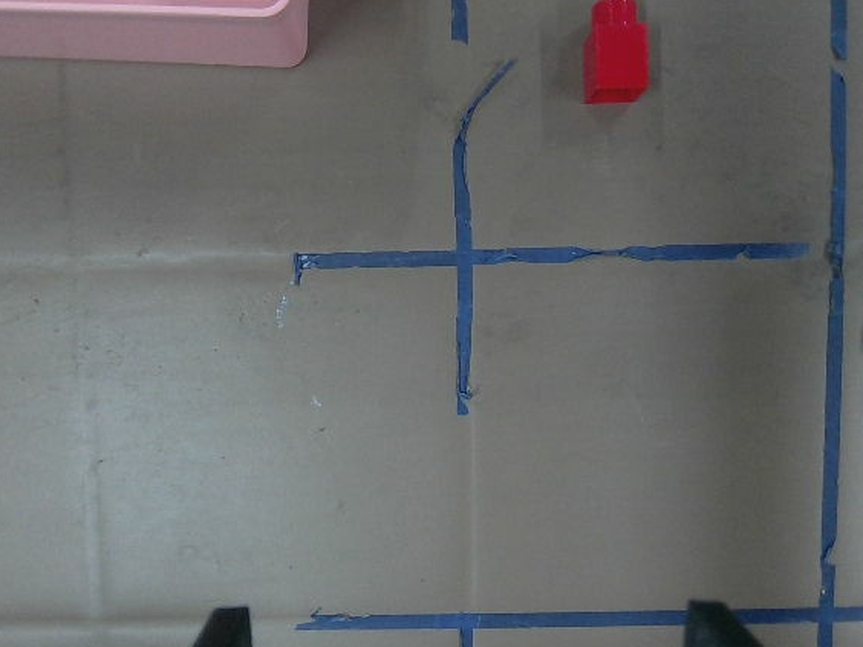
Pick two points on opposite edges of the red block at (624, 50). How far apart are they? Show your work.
Physical span ≈ 3.6 cm
Edge pixels: (585, 50), (648, 50)
Span in pixels = 648 - 585 = 63 px
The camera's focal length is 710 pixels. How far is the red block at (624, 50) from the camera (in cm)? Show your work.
Distance from the camera = focal length × physical span / span in pixels = 710 × 3.6 / 63 = 40.6 cm
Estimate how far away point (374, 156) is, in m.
0.45
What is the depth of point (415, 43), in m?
0.45
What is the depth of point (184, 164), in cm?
45.5
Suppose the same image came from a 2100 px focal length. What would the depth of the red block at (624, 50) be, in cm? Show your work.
Distance from the camera = focal length × physical span / span in pixels = 2100 × 3.6 / 63 = 120.0 cm
